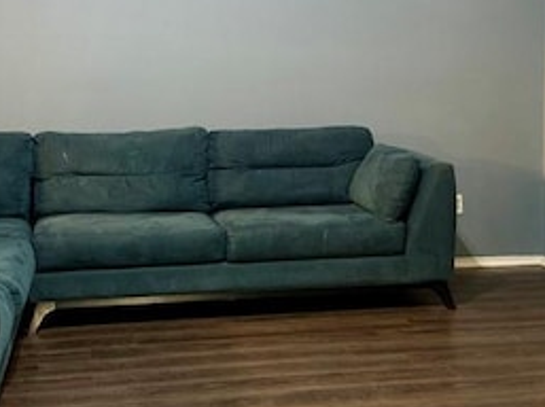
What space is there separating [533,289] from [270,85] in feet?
5.71

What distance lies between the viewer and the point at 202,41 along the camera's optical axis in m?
4.94

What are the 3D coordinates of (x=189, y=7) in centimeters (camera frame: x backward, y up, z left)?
(-491, 104, 44)

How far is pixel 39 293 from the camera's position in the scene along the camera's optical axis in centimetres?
410

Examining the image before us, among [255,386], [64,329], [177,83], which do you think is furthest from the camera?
[177,83]

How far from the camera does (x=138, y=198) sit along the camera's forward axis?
15.1ft

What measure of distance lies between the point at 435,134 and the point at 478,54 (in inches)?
20.3

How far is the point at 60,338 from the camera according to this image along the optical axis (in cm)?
400

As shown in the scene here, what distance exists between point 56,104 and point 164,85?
569 millimetres

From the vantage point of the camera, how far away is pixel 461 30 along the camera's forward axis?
5165 millimetres

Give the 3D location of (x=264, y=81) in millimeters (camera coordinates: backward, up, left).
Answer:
(-5034, 663, 45)

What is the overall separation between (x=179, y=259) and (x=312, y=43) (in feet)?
5.10

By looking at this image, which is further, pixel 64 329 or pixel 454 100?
pixel 454 100

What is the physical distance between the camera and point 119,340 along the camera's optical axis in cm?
396

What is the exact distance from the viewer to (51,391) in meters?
3.35

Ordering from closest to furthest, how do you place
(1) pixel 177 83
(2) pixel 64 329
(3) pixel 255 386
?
1. (3) pixel 255 386
2. (2) pixel 64 329
3. (1) pixel 177 83

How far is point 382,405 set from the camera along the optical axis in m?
3.16

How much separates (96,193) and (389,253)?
1.44 metres

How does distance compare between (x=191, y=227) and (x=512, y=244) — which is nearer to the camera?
(x=191, y=227)

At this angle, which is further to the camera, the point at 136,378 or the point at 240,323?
the point at 240,323

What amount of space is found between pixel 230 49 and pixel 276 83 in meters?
0.31

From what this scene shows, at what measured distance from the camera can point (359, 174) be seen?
4.72 m

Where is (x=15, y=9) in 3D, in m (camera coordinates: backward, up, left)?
(-4.78, 1.00, 1.32)
